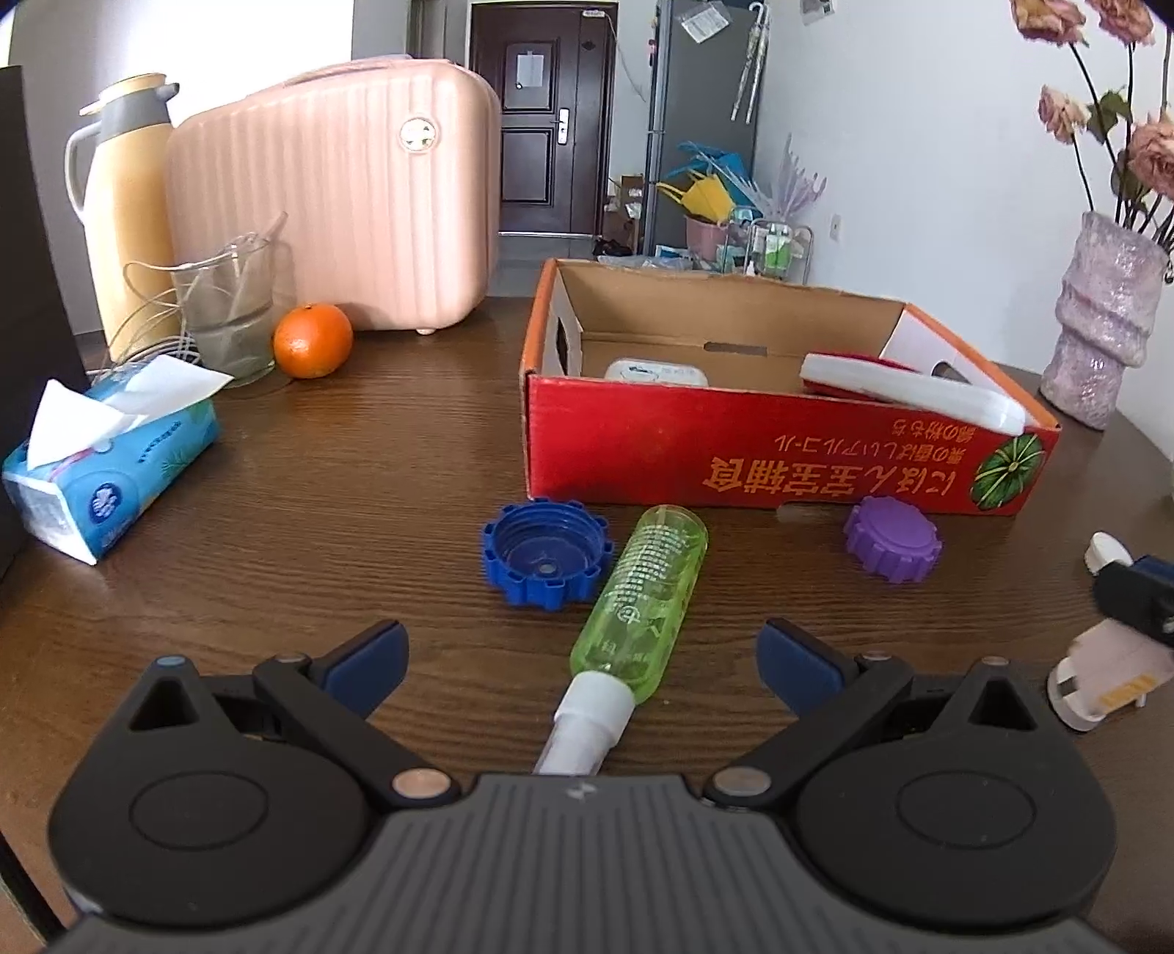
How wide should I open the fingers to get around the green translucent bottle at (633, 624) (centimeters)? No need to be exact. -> It measures about 3 cm.
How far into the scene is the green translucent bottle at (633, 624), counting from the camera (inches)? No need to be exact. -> I'd estimate 7 in.
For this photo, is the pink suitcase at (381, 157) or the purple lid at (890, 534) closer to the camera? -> The purple lid is closer to the camera.
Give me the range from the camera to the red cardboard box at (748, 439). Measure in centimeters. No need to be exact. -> Maybe 25 cm.
